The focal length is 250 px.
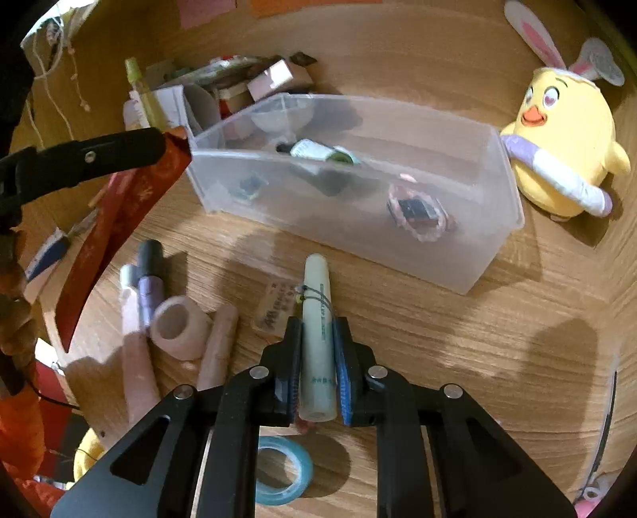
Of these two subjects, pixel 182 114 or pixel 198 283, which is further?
pixel 182 114

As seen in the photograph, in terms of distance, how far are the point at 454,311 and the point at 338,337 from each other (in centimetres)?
9.4

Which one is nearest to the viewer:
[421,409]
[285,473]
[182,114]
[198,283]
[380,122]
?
[421,409]

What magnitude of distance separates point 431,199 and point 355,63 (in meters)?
0.30

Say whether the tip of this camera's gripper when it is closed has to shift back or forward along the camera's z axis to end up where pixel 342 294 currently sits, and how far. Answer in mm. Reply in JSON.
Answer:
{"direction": "forward", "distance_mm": 32}

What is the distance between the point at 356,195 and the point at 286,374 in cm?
10.1

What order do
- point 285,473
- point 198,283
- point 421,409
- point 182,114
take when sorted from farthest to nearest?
point 182,114, point 198,283, point 285,473, point 421,409

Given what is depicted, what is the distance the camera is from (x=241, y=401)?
0.201 ft

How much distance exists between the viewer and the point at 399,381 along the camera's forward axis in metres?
0.07

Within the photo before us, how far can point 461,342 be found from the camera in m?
0.13

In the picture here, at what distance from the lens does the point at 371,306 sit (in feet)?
0.50

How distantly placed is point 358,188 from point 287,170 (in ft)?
0.15

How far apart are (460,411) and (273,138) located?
1.028 feet

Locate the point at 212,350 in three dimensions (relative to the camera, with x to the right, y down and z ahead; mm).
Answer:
(-60, 50, 130)

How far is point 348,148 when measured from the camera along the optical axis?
0.907 feet

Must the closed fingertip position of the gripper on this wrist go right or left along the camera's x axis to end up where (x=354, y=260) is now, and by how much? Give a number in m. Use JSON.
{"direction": "right", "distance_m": 0.028}

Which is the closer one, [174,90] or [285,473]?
[285,473]

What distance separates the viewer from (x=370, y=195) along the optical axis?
0.419 ft

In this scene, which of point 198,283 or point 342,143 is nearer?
point 198,283

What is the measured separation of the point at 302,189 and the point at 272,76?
0.24 meters

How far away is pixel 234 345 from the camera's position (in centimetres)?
14.6

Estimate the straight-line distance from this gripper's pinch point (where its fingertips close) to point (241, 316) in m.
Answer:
0.06

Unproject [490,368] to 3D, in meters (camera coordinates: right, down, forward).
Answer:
(0.109, 0.064, 0.113)

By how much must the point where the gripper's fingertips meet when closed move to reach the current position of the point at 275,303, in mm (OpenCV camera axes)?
(-26, -11, 29)

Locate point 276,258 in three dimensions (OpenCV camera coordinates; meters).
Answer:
(-0.029, -0.004, 0.188)

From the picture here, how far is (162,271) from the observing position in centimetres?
17.6

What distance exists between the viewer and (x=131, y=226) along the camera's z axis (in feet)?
0.33
